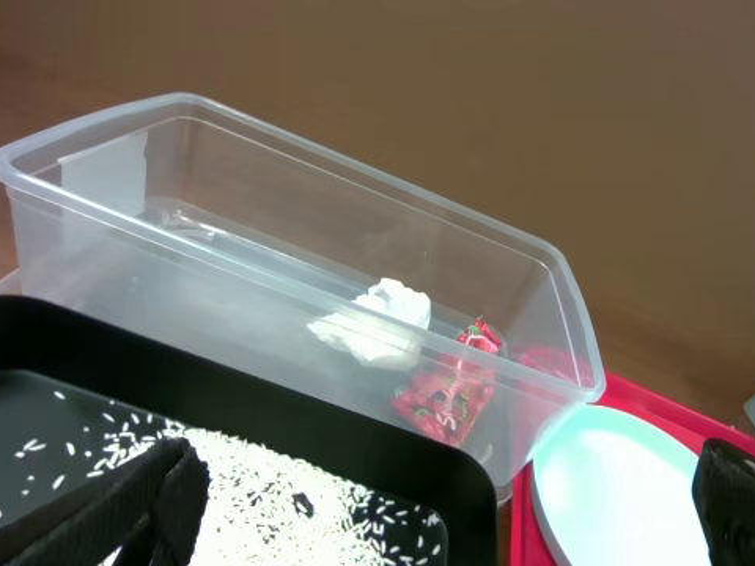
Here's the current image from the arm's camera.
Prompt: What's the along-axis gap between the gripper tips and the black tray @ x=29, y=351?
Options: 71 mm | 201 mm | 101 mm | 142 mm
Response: 142 mm

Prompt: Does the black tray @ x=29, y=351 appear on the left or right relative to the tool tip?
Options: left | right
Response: left

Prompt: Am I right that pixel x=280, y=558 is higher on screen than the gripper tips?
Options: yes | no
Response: no

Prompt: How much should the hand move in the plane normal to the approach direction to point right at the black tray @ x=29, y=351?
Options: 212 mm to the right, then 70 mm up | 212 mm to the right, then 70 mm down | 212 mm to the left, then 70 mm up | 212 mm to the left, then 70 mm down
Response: 212 mm to the left, then 70 mm down

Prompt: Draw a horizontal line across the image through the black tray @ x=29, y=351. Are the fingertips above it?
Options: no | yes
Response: no

